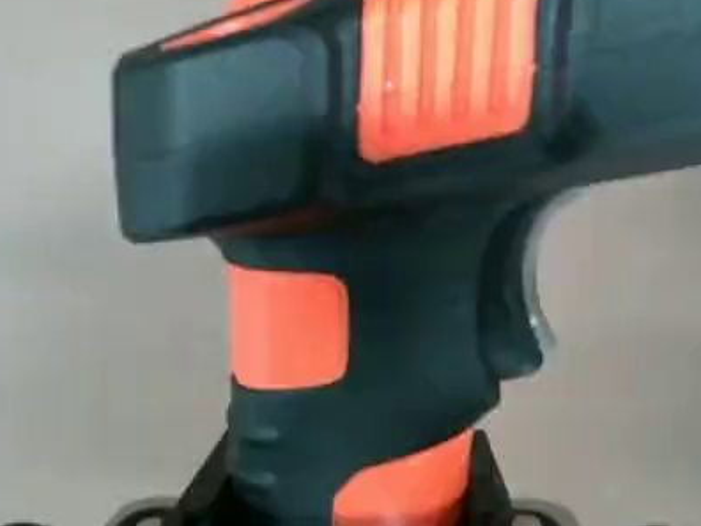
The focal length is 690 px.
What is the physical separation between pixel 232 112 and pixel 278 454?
0.190 feet

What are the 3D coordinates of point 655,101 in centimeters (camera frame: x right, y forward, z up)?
(3.6, 7.9, 1.9)

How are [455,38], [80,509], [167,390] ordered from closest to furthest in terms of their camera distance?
[455,38] → [167,390] → [80,509]

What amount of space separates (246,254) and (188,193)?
0.64 inches

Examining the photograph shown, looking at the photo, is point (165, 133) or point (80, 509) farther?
point (80, 509)

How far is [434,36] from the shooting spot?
0.267ft

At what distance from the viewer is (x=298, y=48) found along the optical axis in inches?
3.28

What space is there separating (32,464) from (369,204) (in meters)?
0.465

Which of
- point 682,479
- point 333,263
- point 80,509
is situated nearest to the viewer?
point 333,263

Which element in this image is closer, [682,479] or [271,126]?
[271,126]

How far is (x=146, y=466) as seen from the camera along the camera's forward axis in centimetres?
45.7

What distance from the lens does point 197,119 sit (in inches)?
3.51

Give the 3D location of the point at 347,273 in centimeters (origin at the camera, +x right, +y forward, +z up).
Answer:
(0.0, 10.4, -0.2)

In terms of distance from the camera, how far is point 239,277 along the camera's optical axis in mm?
110

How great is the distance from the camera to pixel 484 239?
0.102m

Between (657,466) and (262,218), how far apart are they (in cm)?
36.2

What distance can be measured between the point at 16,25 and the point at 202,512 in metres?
0.398

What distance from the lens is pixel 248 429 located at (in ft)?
0.385

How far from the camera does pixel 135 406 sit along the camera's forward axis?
450 millimetres

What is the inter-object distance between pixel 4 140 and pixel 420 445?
1.345 ft

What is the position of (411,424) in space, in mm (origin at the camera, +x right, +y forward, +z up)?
(10, 111, -26)

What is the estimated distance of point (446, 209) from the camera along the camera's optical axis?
9.7 centimetres

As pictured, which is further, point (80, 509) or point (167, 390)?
point (80, 509)
